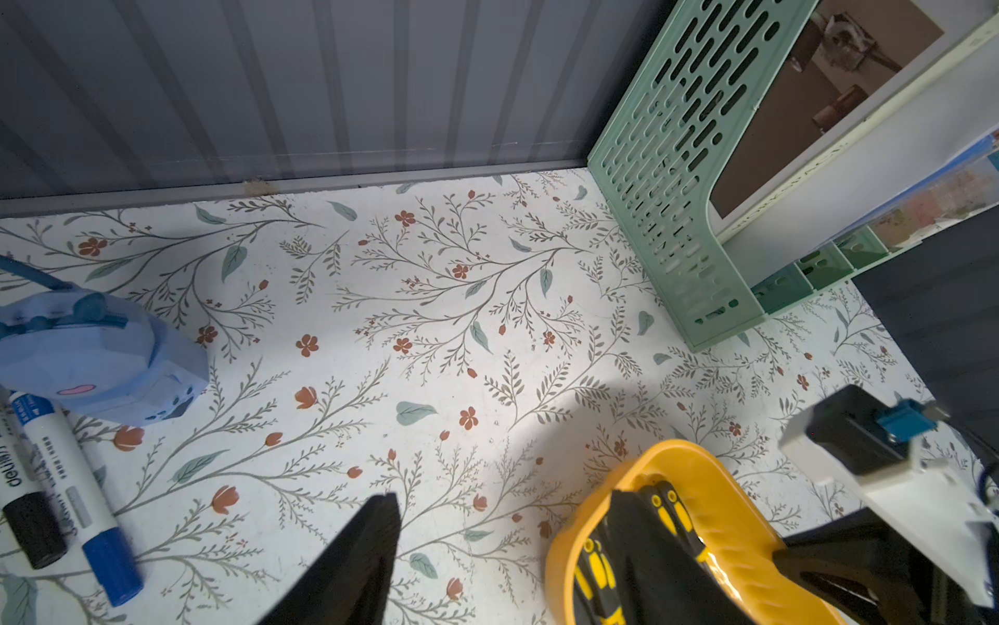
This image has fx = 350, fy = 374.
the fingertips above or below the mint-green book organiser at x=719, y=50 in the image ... below
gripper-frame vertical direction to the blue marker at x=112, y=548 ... down
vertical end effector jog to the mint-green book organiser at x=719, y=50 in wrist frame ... up 13.7 centimetres
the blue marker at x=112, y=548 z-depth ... 19.9 centimetres
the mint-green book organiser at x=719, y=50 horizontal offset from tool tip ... right 17.9 centimetres
